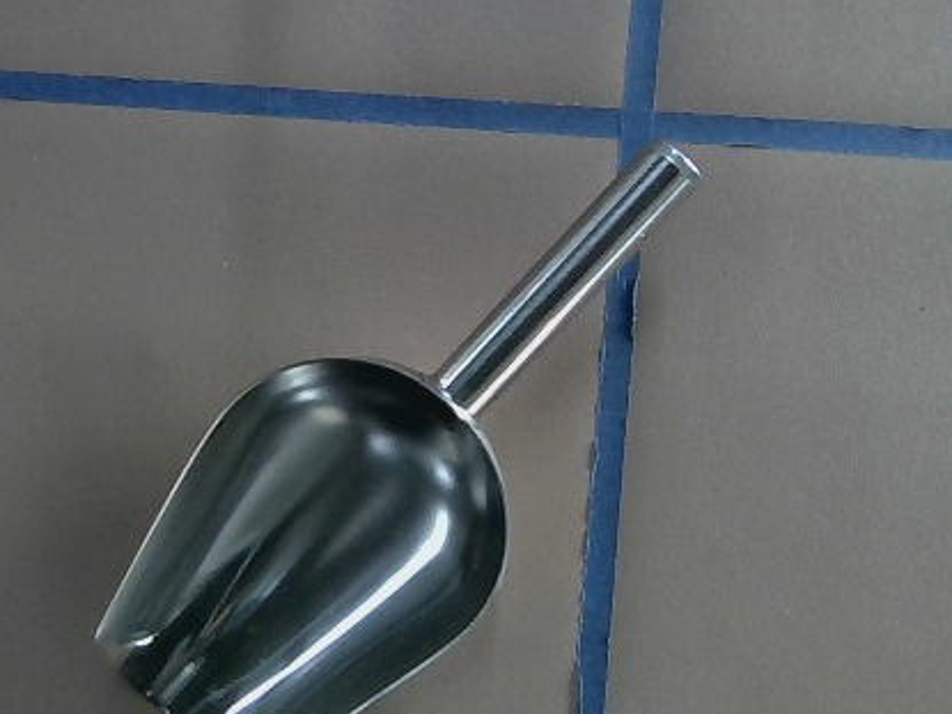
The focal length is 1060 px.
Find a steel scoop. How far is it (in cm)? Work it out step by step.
Location: (326, 540)
Endpoints: (158, 706), (694, 170)
Size in the image = sqrt((694 - 158)**2 + (706 - 170)**2) = 758 px
True size ~ 23.5 cm
Depth = focal length * true size / size in the image = 1060 * 23.5 / 758 = 32.9 cm
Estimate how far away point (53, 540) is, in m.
0.365
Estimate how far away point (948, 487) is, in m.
0.346
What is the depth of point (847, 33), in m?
0.351
